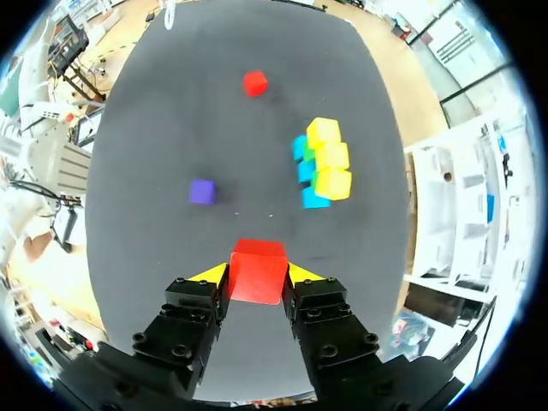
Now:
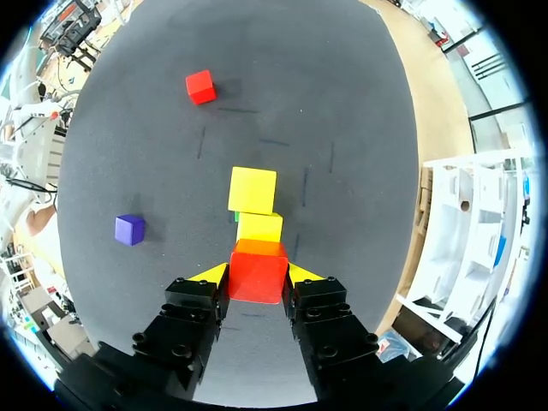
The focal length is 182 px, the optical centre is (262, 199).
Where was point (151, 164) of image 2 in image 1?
[220, 139]
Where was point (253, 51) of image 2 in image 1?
[281, 63]
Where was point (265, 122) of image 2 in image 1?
[303, 110]
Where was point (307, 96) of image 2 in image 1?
[324, 93]
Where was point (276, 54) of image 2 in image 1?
[297, 65]
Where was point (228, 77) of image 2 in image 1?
[269, 80]
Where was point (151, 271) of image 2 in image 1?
[221, 235]
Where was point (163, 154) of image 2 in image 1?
[230, 131]
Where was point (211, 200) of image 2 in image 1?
[277, 161]
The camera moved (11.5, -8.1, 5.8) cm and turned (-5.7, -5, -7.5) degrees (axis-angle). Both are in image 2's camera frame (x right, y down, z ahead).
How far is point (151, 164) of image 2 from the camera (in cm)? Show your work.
In image 1: (220, 139)
Lens distortion: too large to triangulate
Depth ≈ 20.0 cm
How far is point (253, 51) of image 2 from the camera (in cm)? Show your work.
In image 1: (281, 63)
Lens distortion: too large to triangulate
Depth ≈ 19.9 cm
